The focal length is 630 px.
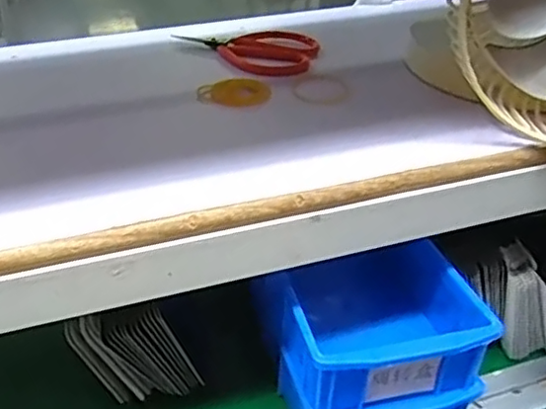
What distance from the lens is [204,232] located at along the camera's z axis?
36.6 cm

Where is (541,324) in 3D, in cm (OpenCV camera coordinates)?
(22.6, 10.0, 57.5)

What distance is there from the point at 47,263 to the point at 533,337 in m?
0.433

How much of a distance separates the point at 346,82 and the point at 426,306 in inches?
7.75

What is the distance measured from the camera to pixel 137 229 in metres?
0.349

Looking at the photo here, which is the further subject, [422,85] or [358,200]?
[422,85]

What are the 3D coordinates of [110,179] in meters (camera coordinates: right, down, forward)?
(-0.115, -0.018, 0.435)

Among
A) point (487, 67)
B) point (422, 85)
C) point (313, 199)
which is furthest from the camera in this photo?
point (422, 85)

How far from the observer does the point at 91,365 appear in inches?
19.19

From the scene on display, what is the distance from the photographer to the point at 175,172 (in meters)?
0.448

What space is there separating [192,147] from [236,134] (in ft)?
0.113

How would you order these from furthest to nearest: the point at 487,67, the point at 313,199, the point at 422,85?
the point at 422,85, the point at 487,67, the point at 313,199

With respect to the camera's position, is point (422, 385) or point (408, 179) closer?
point (408, 179)

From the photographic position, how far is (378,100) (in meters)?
0.497

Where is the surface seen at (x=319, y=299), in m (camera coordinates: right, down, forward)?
(0.037, 0.078, 0.536)

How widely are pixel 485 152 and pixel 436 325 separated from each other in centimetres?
16.3

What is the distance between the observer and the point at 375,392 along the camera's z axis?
45.7cm

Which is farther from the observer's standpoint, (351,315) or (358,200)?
(351,315)

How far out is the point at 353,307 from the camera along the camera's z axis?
1.763 feet

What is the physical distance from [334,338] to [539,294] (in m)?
0.181

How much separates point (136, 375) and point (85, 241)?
194 millimetres

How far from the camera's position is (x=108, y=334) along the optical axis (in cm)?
46.7

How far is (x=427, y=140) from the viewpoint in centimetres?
45.6
